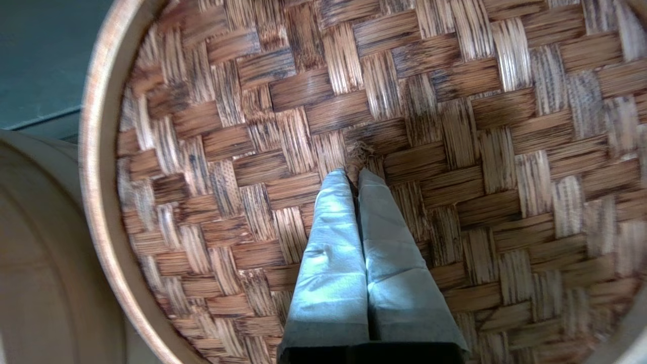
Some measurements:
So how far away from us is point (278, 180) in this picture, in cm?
Approx. 15.7cm.

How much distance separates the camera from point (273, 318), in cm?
Approx. 16.2cm.

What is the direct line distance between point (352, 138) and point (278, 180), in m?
Approx. 0.040m.

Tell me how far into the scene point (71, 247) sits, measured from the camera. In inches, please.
Approx. 6.5in.

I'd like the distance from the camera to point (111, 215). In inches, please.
Approx. 6.4in.

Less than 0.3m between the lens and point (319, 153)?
Yes.

